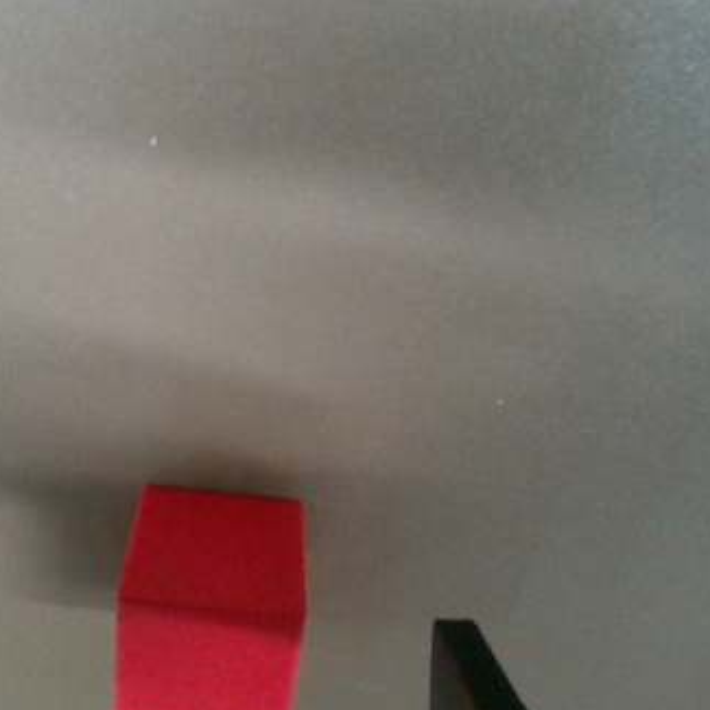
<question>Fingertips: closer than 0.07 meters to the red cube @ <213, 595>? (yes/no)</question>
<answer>Yes.</answer>
